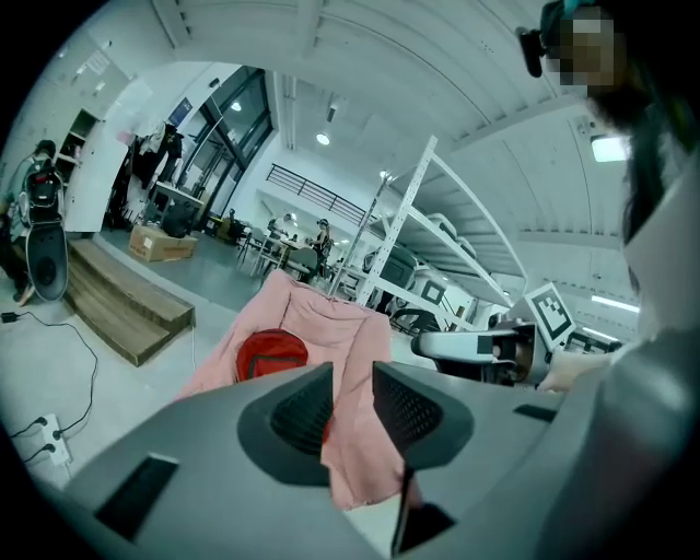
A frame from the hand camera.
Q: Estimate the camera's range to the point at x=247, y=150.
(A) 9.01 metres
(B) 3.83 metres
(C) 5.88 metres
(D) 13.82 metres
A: (B)
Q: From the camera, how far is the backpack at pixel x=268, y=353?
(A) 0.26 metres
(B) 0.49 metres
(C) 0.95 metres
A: (B)
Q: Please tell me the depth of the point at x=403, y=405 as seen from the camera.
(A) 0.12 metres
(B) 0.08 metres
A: (B)
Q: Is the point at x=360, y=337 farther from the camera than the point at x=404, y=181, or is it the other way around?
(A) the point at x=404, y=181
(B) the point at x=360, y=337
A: (A)
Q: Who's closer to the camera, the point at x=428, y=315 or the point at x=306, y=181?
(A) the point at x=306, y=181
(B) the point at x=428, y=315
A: (B)
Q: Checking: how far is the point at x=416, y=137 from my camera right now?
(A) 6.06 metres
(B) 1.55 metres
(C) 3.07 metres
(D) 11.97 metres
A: (B)
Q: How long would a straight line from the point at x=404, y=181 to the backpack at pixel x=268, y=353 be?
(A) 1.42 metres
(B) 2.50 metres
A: (A)
